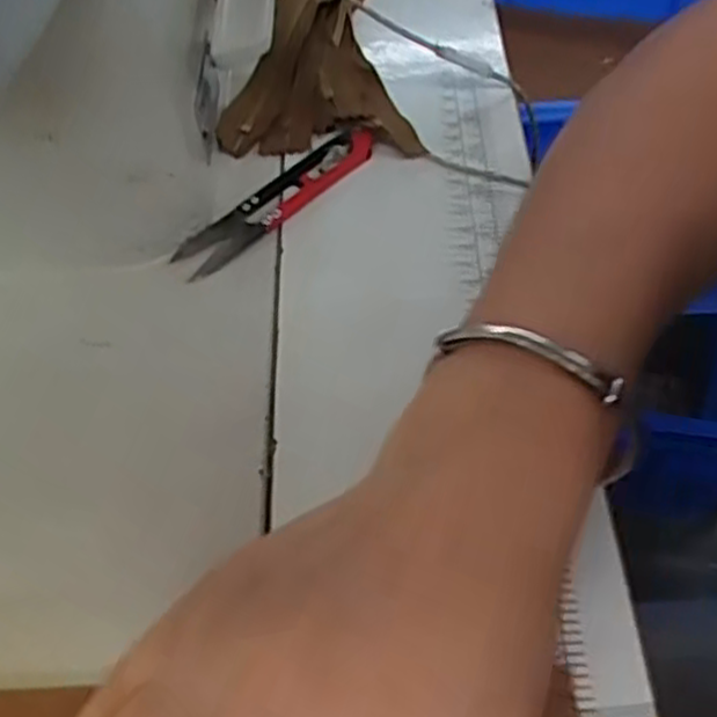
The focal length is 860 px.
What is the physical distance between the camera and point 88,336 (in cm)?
33.4

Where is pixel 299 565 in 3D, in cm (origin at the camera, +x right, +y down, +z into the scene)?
(-1.4, 4.8, 20.1)

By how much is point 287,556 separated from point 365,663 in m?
0.036

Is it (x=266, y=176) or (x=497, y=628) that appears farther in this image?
(x=266, y=176)

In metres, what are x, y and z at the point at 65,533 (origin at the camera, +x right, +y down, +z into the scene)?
(-0.099, 0.059, 0.288)

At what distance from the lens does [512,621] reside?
193 mm

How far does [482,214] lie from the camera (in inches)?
14.10

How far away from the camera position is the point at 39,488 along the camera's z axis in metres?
0.298

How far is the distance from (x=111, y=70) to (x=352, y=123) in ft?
0.426

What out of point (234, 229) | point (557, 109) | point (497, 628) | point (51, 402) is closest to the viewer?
point (497, 628)

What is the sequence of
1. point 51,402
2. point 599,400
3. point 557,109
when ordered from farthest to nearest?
point 557,109 → point 51,402 → point 599,400

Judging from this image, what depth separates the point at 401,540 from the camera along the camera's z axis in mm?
198

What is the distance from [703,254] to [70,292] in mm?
239

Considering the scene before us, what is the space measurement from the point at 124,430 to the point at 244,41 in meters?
0.155

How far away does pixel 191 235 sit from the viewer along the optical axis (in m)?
0.357

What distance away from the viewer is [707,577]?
101.8 centimetres

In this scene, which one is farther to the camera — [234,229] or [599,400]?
[234,229]

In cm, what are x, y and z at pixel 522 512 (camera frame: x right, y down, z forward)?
(4.0, 3.7, 20.9)

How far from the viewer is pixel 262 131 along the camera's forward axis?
0.392 metres

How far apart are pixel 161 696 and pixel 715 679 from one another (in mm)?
319

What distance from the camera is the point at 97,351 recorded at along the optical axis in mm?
331

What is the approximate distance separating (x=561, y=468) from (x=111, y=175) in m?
0.199

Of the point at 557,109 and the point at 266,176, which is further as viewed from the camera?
the point at 557,109
